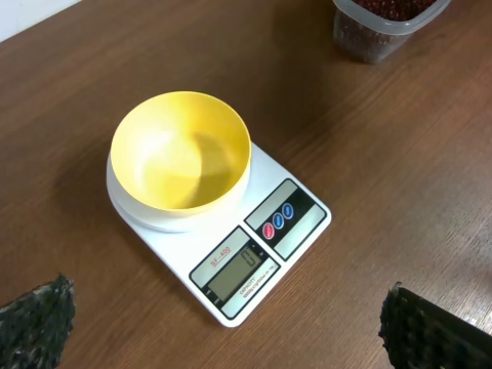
| the pale yellow bowl at pixel (181, 142) offset left or right | left 0.05 m |
| TCP to the pale yellow bowl at pixel (181, 142) along tool axis | 0.25 m |
| end effector tip to the white scale at pixel (229, 257) distance | 0.22 m |
